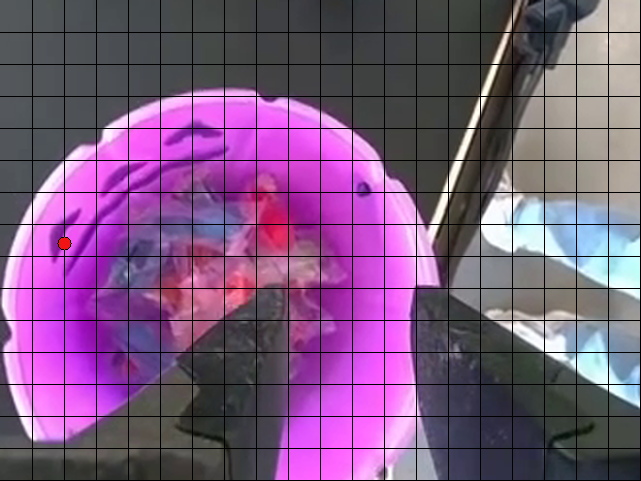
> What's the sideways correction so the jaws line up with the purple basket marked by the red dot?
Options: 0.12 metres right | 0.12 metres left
0.12 metres left
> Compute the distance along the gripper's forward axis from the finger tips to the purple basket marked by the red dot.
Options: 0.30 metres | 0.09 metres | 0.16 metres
0.16 metres
